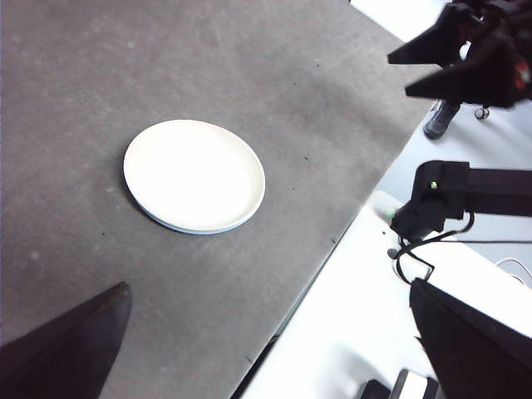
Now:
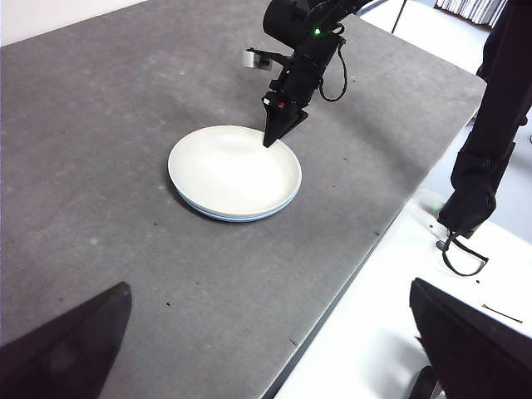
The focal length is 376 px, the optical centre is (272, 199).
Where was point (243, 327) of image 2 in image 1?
[199, 347]
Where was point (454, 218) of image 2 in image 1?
[406, 225]
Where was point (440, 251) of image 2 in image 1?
[392, 259]
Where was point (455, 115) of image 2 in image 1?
[414, 110]
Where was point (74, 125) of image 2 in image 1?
[4, 110]
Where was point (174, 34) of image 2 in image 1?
out of view
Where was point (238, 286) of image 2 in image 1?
[194, 302]
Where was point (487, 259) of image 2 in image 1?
[433, 267]
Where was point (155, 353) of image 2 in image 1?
[108, 380]
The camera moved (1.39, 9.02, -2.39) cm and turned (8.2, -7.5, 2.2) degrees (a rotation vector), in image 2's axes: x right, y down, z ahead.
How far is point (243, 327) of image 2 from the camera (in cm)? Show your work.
In image 1: (199, 347)
Lens distortion: small
With the camera's turn undone = (199, 347) rotated by (-8.2, 7.5, -2.2) degrees = (253, 412)
Shift in y = 412 - 327 = 85 px
Pixels from centre = 412 - 199 = 213 px
Depth = (focal length · move down - pixels from centre · move ahead) / shift = (376 · 9.02 - 213 · (-2.39)) / 85 = (3391.52 - (-509.07)) / 85 = 3900.59 / 85 = 45.9 cm
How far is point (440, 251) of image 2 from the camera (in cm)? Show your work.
In image 1: (392, 259)
Lens distortion: small
With the camera's turn undone = (392, 259) rotated by (-8.2, 7.5, -2.2) degrees = (458, 315)
Shift in y = 315 - 251 = 64 px
Pixels from centre = 315 - 199 = 116 px
Depth = (focal length · move down - pixels from centre · move ahead) / shift = (376 · 9.02 - 116 · (-2.39)) / 64 = (3391.52 - (-277.24)) / 64 = 3668.76 / 64 = 57.3 cm
